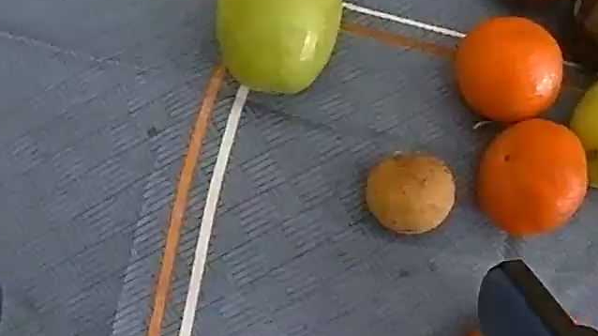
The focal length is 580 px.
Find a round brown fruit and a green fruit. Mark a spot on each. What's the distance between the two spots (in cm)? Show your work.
Round brown fruit: at (410, 190), depth ~ 15.8 cm
Green fruit: at (279, 4), depth ~ 16.5 cm
Gap in the image plane ~ 6.5 cm
Depth gap = 16.5 - 15.8 = 0.7 cm
Distance = sqrt(gap in the image plane**2 + depth gap**2) = sqrt(6.5**2 + 0.7**2) = 6.5 cm
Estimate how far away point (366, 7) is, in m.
0.200
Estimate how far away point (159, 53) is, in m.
0.196
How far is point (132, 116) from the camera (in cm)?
18.9
